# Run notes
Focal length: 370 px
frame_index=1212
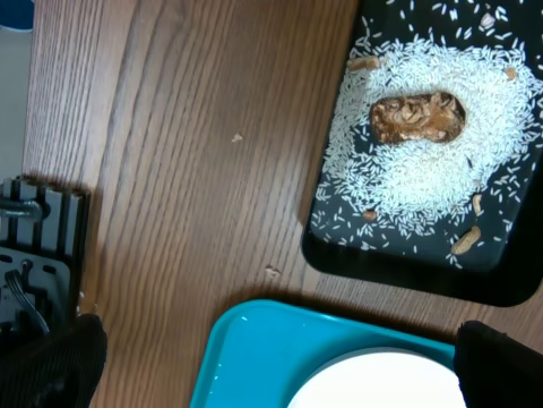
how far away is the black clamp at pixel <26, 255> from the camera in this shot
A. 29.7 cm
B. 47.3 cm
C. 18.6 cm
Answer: A. 29.7 cm
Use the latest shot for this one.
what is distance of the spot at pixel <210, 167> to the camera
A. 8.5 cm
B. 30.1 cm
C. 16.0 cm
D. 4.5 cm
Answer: B. 30.1 cm
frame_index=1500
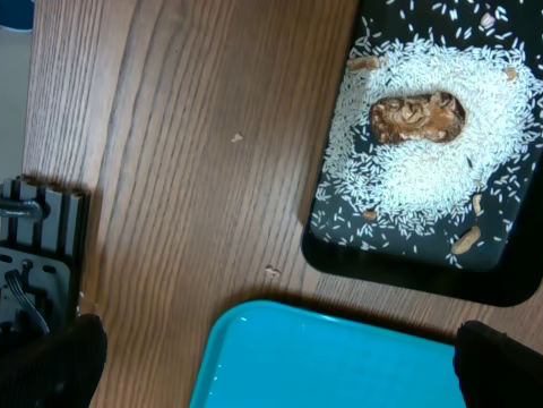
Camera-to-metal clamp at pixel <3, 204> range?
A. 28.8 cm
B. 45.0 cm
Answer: A. 28.8 cm
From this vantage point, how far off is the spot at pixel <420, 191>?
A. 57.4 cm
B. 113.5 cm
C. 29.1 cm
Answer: C. 29.1 cm
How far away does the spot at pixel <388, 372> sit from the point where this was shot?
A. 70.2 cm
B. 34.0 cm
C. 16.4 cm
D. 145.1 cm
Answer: B. 34.0 cm
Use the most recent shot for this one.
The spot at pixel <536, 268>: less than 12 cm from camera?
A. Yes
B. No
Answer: B. No
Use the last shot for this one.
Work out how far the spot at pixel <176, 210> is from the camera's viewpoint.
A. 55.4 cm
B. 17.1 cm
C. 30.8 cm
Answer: C. 30.8 cm
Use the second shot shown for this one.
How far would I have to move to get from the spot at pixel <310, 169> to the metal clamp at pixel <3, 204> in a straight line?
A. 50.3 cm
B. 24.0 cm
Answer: B. 24.0 cm
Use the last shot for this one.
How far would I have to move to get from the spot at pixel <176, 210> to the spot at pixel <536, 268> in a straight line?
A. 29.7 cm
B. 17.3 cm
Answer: A. 29.7 cm
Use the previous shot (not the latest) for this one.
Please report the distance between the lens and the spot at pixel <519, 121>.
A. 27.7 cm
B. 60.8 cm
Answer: A. 27.7 cm
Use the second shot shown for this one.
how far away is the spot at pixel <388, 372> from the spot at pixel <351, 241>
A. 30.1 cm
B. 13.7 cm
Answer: B. 13.7 cm
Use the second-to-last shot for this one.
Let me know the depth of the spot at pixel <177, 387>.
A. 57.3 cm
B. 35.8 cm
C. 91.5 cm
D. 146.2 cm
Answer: B. 35.8 cm
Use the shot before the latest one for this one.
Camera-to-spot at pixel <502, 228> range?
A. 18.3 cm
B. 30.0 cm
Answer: B. 30.0 cm
